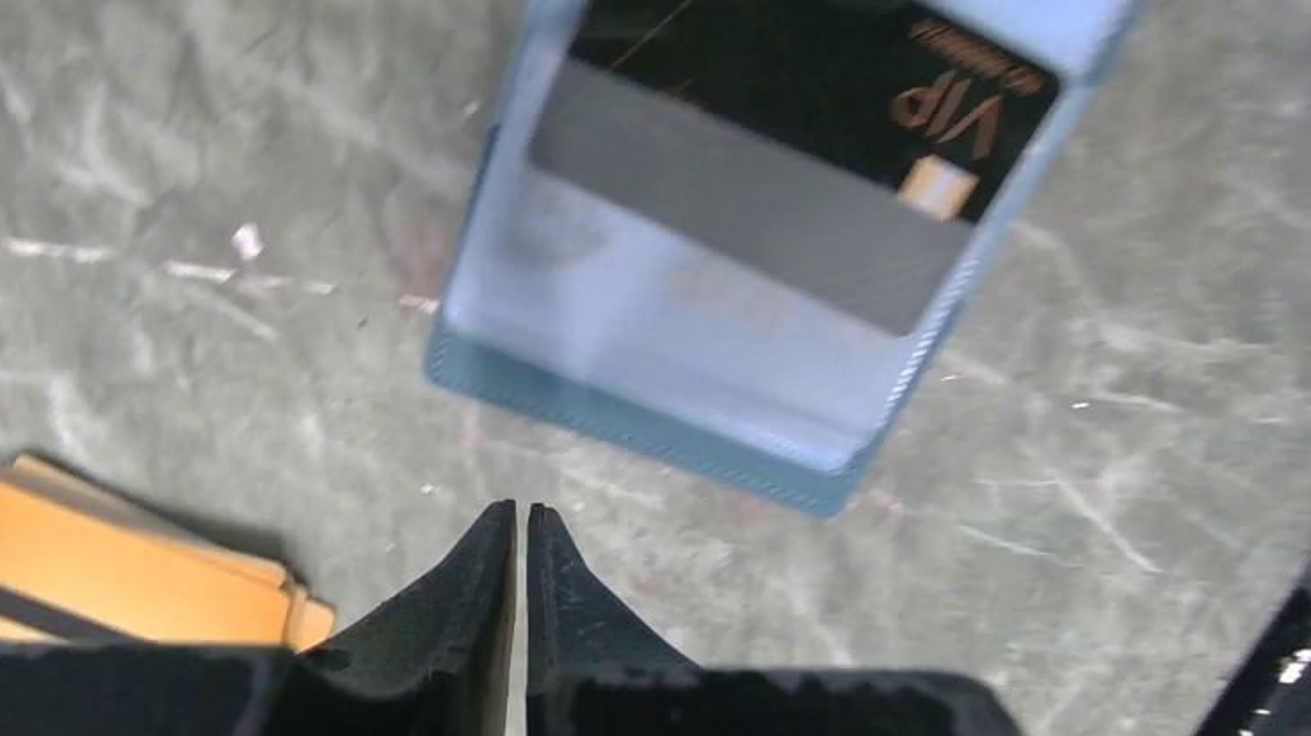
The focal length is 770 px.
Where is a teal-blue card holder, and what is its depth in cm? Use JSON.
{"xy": [603, 395], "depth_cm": 17.1}
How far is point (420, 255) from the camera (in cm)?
17.2
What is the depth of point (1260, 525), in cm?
17.6
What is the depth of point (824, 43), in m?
0.14
